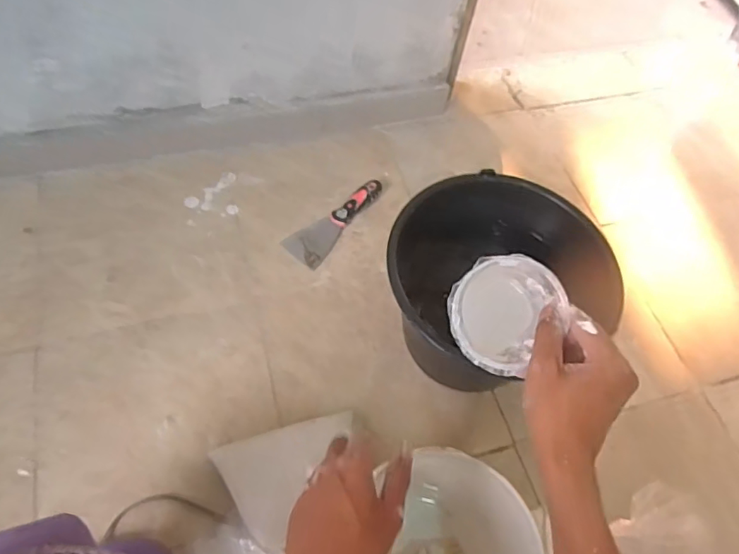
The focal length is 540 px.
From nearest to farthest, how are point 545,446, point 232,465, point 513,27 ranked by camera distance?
1. point 545,446
2. point 232,465
3. point 513,27

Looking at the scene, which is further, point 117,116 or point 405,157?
point 405,157

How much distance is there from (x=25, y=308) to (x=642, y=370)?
0.874 meters

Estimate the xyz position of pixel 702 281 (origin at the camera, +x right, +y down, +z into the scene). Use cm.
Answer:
(53.0, 0.8, 87.4)

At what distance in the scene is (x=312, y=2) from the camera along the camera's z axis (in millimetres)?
762

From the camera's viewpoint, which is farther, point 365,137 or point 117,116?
point 365,137

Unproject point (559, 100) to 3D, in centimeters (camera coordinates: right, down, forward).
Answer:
(37.7, -35.1, 107.9)

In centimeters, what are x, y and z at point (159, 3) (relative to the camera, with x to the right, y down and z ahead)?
(-27.4, -35.7, 69.4)

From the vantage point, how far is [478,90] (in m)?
1.058

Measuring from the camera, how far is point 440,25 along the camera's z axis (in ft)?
2.885

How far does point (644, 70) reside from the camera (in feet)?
3.744

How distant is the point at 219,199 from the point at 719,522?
81.6 centimetres

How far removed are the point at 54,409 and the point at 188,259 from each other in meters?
0.262

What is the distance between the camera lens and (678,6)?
1.391m

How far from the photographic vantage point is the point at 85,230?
79.1cm

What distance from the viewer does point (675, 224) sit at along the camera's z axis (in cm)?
93.3

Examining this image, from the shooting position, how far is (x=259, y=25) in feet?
2.501

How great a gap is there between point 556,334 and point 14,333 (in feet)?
2.283

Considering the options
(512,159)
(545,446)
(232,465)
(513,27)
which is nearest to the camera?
(545,446)

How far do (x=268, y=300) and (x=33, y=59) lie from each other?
1.465ft

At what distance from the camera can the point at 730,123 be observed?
1.086 meters

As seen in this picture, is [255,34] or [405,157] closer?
[255,34]

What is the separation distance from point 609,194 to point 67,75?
0.880 metres
